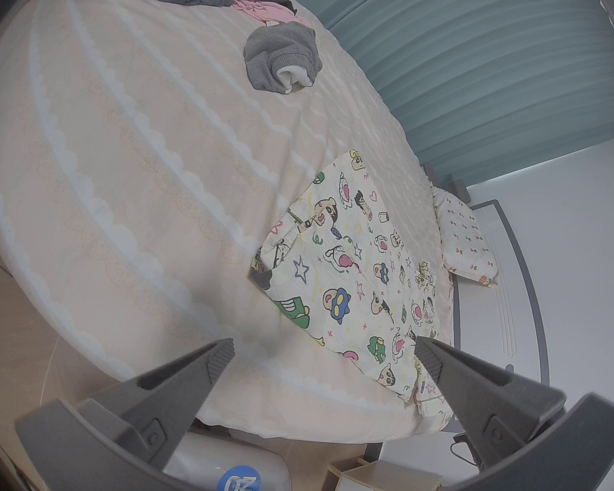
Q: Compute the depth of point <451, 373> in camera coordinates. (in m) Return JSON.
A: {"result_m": 0.05}
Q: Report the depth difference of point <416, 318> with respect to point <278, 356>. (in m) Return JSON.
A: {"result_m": 0.24}
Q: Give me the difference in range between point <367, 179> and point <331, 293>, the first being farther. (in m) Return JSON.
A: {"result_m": 0.15}
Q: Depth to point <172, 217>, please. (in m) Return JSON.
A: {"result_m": 0.14}
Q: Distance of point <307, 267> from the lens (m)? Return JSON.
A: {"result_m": 0.20}
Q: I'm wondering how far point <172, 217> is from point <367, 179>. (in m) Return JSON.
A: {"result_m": 0.35}
